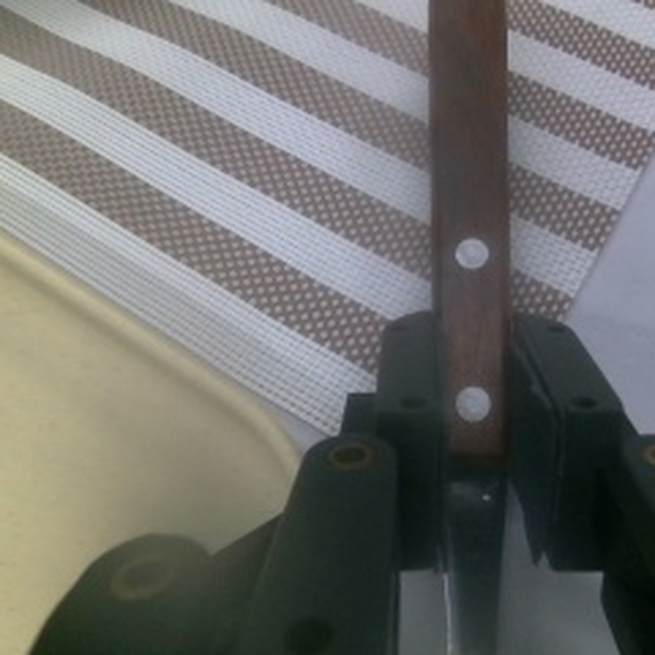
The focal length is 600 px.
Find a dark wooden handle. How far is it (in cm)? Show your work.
Position in the image: (481, 287)
Edges: (432, 229), (505, 228)
Span in pixels = √((505 - 432)² + (229 - 228)²) = 73 px
Real span ≈ 1.1 cm
Depth = focal length × real span / span in pixels = 600 × 1.1 / 73 = 9.0 cm
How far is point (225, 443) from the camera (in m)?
0.108
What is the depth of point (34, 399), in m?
0.114
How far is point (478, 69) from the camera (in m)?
0.092
